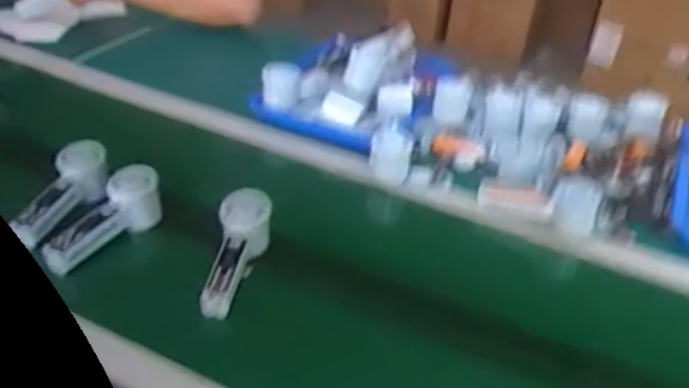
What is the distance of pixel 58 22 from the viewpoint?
4.055ft

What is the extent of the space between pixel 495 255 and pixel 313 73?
1.262 ft

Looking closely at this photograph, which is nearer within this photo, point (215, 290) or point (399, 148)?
point (215, 290)

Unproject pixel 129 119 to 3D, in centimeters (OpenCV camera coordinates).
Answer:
(-33.6, -11.6, 106.2)

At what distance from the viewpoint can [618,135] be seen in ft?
3.395

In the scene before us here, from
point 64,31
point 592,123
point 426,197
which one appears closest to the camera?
point 426,197

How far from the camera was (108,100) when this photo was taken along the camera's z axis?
3.503 feet

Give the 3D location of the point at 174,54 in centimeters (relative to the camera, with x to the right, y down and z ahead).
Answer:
(-30.7, -25.2, 122.8)

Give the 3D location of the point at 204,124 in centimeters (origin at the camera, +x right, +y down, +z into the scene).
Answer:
(-21.8, -10.9, 106.0)

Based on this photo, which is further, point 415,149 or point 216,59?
point 216,59

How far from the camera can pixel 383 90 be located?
1.058m

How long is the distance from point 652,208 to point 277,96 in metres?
0.559

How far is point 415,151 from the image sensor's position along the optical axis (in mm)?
956

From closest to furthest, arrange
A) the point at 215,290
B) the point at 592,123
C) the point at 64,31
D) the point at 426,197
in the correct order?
the point at 215,290, the point at 426,197, the point at 592,123, the point at 64,31

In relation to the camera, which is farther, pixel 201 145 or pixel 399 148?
pixel 201 145

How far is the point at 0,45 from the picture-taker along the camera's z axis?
1145 millimetres

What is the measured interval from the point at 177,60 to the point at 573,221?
746 millimetres

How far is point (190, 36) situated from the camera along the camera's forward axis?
1254 millimetres

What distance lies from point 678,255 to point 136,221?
0.670 m

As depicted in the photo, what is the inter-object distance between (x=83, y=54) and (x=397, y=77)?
553 millimetres

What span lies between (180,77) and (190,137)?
0.220 m

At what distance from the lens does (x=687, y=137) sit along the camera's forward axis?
1013 mm

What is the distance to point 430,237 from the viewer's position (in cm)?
96.8
